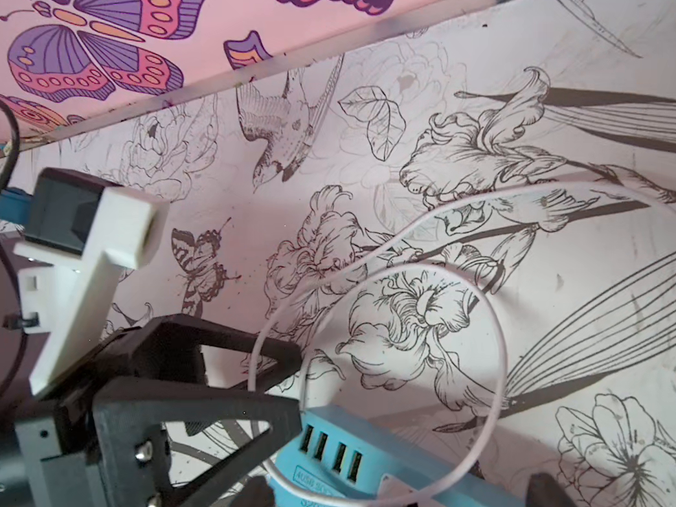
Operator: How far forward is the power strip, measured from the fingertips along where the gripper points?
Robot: Estimated 85 mm.
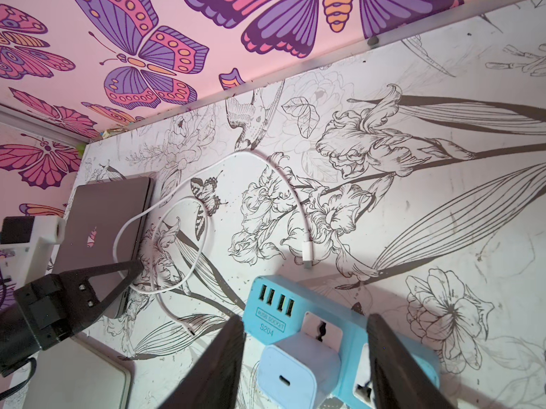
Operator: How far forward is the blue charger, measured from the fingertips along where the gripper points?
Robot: Estimated 29 mm.
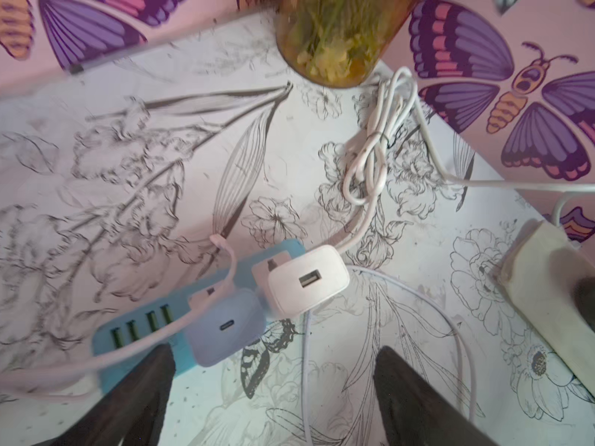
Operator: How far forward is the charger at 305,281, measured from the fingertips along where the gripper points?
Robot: Estimated 48 mm.
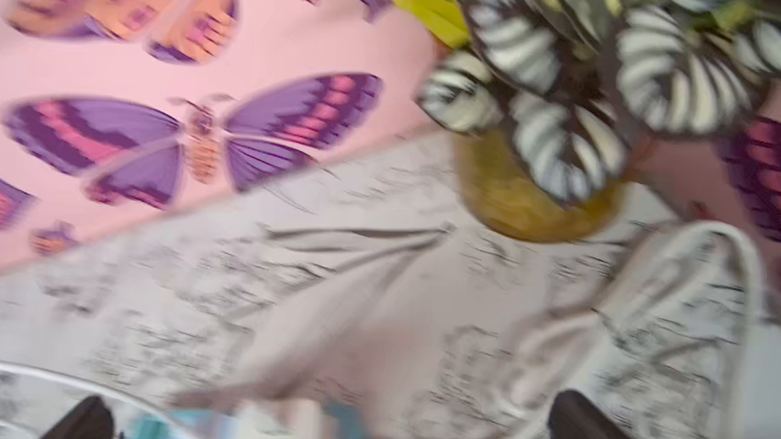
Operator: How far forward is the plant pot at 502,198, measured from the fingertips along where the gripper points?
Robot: Estimated 263 mm.
